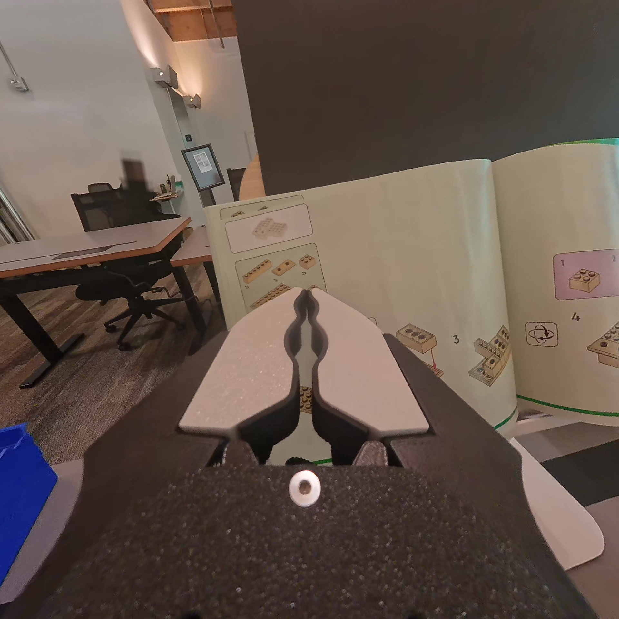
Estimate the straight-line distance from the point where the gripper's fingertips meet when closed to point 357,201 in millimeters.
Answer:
70

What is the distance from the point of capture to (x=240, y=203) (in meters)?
0.17

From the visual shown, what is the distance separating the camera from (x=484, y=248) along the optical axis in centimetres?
16.9

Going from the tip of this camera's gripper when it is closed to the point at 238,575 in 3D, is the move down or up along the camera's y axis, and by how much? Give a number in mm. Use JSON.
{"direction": "down", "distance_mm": 49}

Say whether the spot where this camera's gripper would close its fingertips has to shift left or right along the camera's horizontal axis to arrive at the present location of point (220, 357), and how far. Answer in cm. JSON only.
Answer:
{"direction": "left", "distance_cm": 2.7}

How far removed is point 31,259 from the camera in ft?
4.41

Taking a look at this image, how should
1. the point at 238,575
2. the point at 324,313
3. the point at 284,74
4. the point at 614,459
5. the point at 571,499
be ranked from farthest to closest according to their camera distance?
the point at 614,459, the point at 571,499, the point at 284,74, the point at 324,313, the point at 238,575

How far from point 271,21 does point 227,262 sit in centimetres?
15.1

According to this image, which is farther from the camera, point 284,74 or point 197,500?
point 284,74

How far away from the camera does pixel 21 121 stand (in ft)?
10.29

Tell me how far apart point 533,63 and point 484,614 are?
280 mm

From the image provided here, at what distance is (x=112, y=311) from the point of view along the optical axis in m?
2.43

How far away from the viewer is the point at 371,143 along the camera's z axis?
0.17 m

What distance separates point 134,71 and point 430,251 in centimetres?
467.5

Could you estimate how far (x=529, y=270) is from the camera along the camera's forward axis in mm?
173

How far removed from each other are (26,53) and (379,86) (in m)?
5.02

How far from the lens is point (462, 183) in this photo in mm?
164

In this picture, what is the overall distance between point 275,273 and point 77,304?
345.3 cm

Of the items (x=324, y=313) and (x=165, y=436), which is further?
(x=324, y=313)

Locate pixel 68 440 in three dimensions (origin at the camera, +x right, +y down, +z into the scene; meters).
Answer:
(-1.174, 0.637, 1.263)

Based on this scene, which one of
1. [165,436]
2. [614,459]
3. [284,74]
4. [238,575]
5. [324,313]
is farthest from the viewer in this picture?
[614,459]

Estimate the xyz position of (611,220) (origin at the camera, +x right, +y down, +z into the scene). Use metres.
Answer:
(0.190, -0.056, 0.163)

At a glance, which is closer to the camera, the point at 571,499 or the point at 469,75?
the point at 469,75

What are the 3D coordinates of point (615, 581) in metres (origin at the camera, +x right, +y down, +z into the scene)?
(0.270, 0.240, 0.229)

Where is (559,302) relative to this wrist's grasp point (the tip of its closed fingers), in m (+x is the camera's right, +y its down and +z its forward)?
(0.161, 0.005, 0.022)

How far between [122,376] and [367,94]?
6.498 ft

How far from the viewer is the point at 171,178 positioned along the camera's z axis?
11.520 feet
